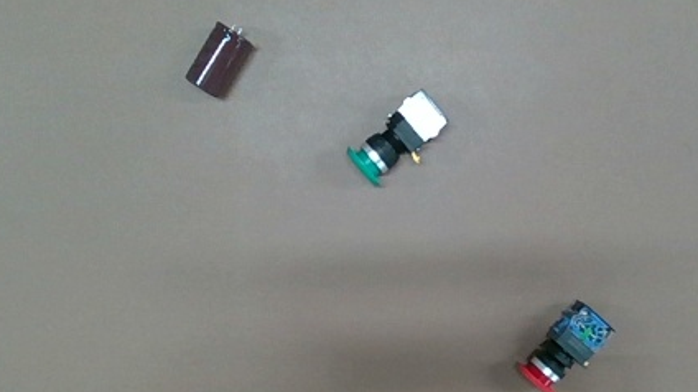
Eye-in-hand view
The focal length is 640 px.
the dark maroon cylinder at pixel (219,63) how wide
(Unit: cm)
roughly 3.2 cm
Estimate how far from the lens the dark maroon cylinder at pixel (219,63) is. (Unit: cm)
It's roughly 48.8 cm from the lens.
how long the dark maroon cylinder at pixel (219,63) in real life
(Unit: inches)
Best guess, 2.1 in.
